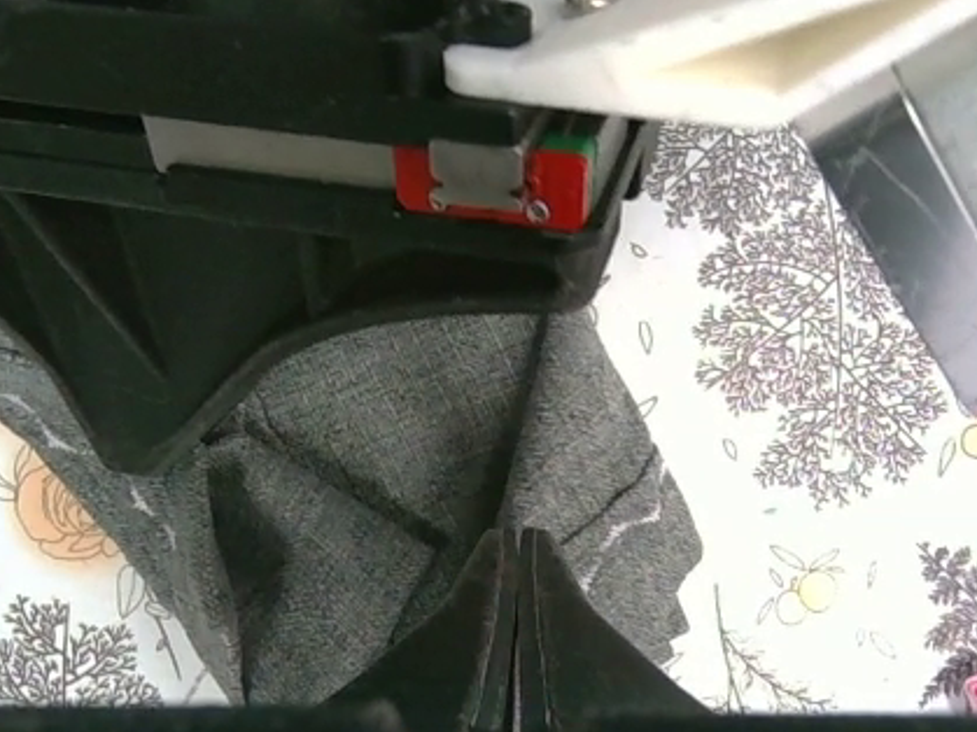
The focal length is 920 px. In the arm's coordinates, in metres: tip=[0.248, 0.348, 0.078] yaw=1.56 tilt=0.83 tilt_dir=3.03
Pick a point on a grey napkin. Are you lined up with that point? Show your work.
Grey napkin: at (311, 530)
Spot straight below the gripper: (499, 515)
Error right in the image ≈ -0.038 m
Error up in the image ≈ -0.001 m
Image right, in the arm's axes = (cos(yaw), sin(yaw)) = (cos(1.56), sin(1.56)) = (0.011, 1.000)
Image up, in the arm's axes = (-sin(yaw), cos(yaw)) = (-1.000, 0.011)
Move = error right × image right + error up × image up = -0.038 × (0.011, 1.000) + (-0.001) × (-1.000, 0.011) = (0.001, -0.038) m
Target = tip + move = (0.248, 0.348) + (0.001, -0.038) = (0.249, 0.310) m
Distance to move = √(0.001² + (-0.038)²) = 0.038 m
Lined up (within 0.02 m)? 0.038 ≥ 0.02, so no
